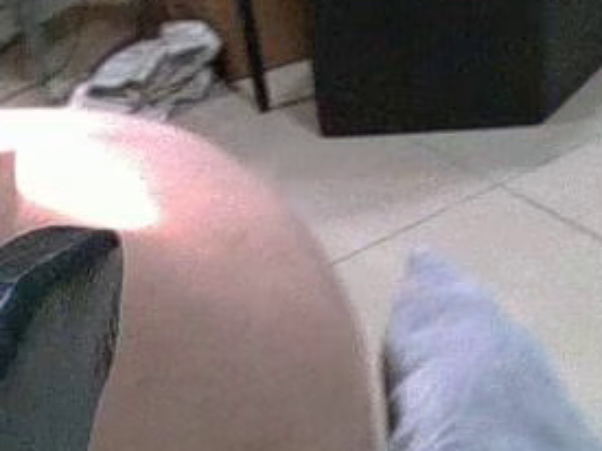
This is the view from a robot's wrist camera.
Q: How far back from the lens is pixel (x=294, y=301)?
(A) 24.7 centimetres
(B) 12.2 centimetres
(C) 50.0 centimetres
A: C
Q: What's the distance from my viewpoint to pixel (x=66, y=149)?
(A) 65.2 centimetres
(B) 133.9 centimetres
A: A
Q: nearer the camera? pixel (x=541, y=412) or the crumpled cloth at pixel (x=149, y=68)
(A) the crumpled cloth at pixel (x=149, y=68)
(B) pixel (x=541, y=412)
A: B
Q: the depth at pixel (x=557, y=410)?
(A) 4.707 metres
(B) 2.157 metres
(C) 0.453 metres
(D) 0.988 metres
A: C
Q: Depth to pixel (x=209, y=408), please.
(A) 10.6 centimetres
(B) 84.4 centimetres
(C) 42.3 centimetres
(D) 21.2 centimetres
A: C
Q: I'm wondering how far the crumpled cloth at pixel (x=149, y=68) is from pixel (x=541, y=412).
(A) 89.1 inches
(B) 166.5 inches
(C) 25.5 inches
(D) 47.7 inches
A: D
